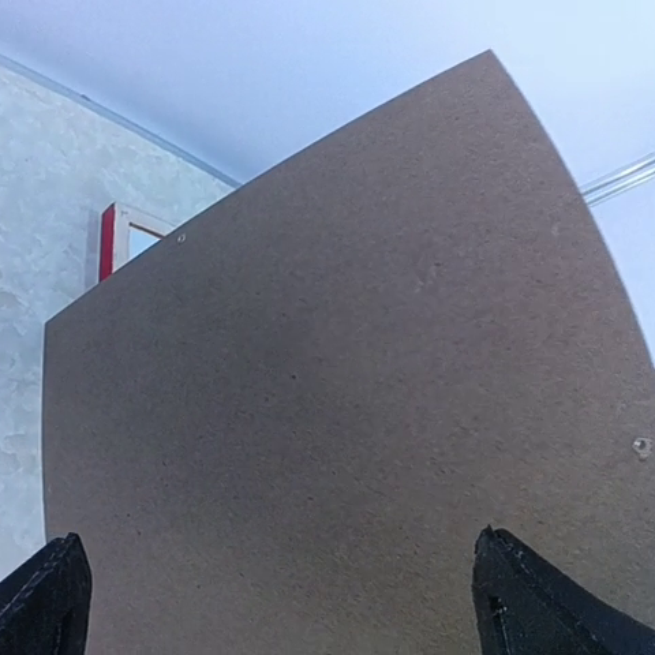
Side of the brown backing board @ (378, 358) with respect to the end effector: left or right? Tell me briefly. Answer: That's right.
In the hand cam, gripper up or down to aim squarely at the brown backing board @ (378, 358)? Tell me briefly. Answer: Go up.
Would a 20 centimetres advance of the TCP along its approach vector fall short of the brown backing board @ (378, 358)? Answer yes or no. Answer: no
